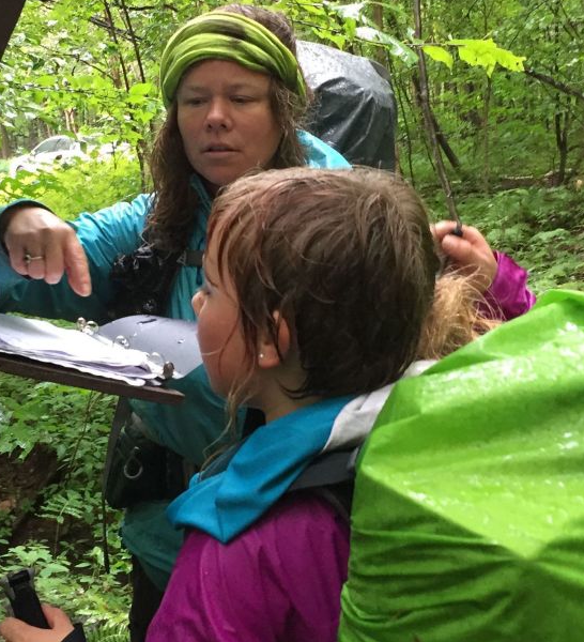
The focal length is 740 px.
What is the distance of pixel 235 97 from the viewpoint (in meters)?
1.85

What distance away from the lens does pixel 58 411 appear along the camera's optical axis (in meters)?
5.44

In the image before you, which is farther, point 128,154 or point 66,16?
point 128,154

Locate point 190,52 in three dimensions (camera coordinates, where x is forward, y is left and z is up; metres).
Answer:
(1.80, 0.25, 0.66)

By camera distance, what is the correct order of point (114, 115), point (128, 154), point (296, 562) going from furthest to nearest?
point (128, 154) > point (114, 115) > point (296, 562)

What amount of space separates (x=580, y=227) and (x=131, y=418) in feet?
22.9

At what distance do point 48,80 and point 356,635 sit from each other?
3945 millimetres

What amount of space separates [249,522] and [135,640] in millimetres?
1158

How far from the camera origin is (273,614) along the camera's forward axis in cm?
105

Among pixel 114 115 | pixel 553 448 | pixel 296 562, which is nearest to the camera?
pixel 553 448

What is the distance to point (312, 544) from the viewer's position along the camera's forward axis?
1.06 metres

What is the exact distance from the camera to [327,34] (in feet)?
10.5

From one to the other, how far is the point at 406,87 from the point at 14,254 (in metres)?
9.21

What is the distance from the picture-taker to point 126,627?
331cm

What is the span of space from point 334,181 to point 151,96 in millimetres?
3381

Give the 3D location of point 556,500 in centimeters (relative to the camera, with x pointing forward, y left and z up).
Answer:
(79, -27, -18)

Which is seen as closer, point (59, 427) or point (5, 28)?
point (5, 28)

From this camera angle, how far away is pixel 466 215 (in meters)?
8.34

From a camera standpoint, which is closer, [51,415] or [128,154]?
[51,415]

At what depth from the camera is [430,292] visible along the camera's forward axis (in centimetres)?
128

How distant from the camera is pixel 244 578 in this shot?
1039mm

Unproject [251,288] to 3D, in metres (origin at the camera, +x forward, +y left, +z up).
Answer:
(1.18, 0.06, 0.05)

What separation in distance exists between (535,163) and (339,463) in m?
9.99
